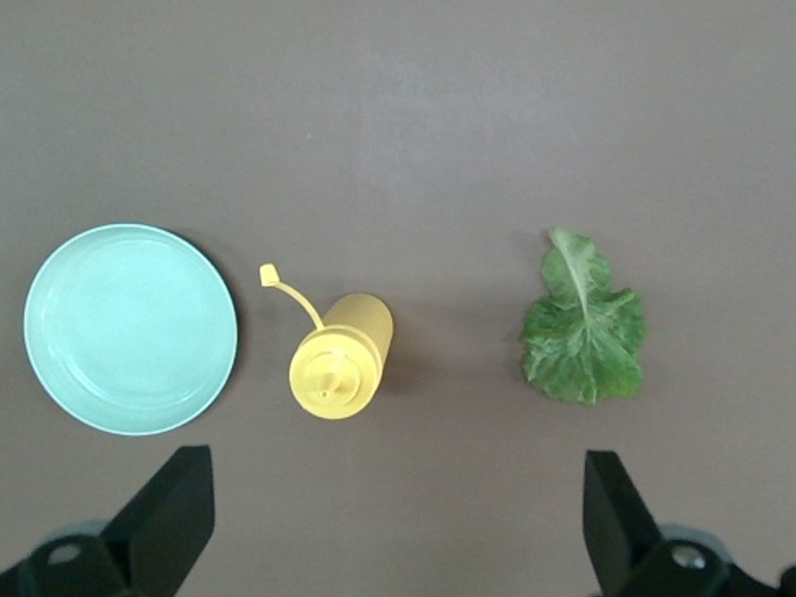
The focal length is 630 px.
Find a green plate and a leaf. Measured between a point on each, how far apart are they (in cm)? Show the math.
Green plate: at (133, 332), depth ≈ 59.7 cm
Leaf: at (582, 331), depth ≈ 58.1 cm
Gap across the image ≈ 42.2 cm
Depth gap = 59.7 − 58.1 = 1.6 cm
Distance = √(gap across the image² + depth gap²) = √(42.2² + 1.6²) = 42.2 cm
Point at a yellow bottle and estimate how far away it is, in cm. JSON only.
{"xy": [339, 363], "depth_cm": 43.3}
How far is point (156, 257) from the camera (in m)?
0.589
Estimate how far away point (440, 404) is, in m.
0.607
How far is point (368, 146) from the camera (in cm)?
58.8
